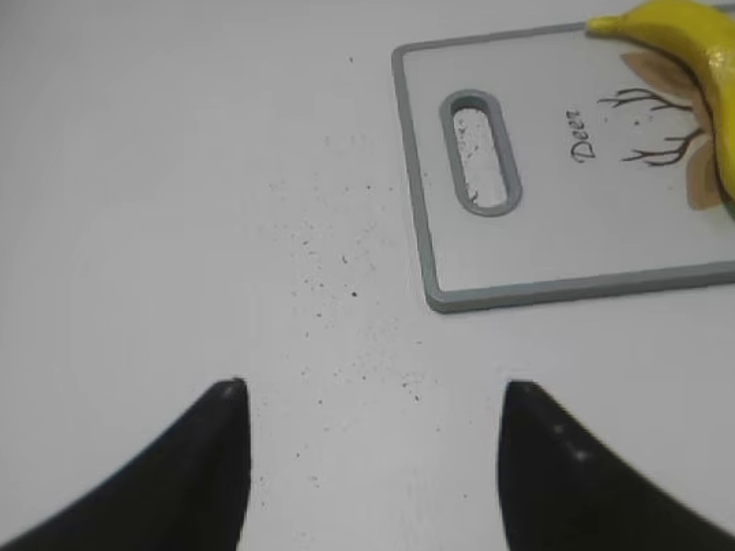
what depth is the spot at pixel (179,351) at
375 mm
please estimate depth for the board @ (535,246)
389 mm
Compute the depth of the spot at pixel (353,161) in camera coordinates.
441 mm
